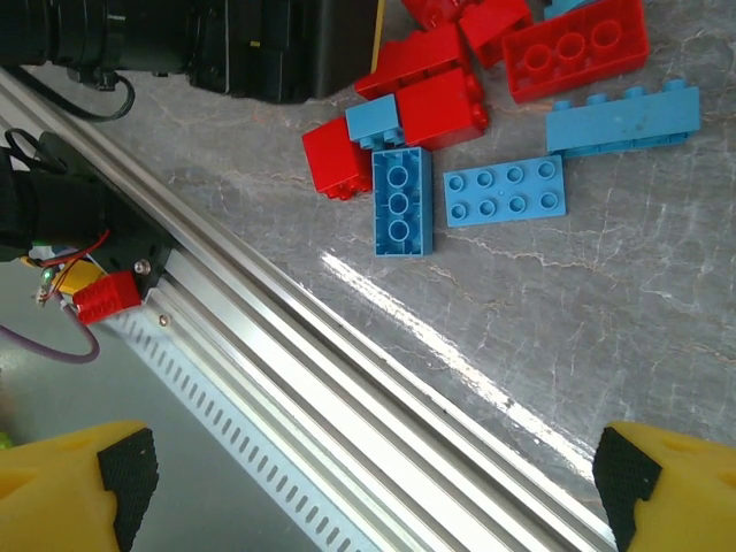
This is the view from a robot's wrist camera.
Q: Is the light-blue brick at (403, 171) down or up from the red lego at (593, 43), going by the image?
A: down
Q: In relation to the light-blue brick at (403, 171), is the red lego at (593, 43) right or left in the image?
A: right
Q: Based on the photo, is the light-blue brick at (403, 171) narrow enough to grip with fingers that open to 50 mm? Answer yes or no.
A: Yes.
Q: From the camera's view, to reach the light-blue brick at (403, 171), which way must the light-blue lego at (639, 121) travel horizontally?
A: left
